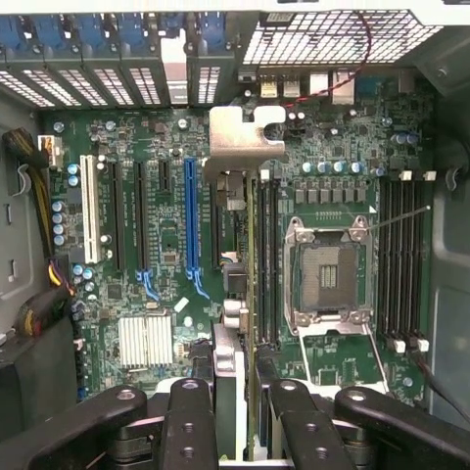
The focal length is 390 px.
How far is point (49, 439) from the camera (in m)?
0.08
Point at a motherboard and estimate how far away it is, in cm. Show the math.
Pixel: (154, 240)
Edge pixels: (55, 235), (429, 240)
Span in the image = sqrt((429 - 55)^2 + (240 - 235)^2) = 374 px
Actual span: about 31.7 cm
Distance = focal length * actual span / span in the image = 390 * 31.7 / 374 = 33.1 cm
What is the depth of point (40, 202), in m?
0.30
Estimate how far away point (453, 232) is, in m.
0.31
